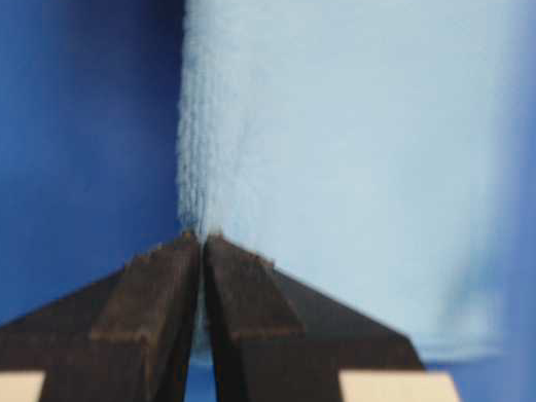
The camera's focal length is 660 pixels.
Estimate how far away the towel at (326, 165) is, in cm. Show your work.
Real span ≈ 11.6 cm
Edges: (178, 157), (511, 175)
Apparent span = √((511 - 178)² + (175 - 157)²) = 333 px
Depth = focal length × real span / apparent span = 660 × 11.6 / 333 = 23.0 cm
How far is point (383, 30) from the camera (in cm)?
22.7
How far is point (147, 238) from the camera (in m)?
0.229
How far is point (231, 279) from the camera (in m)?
0.119
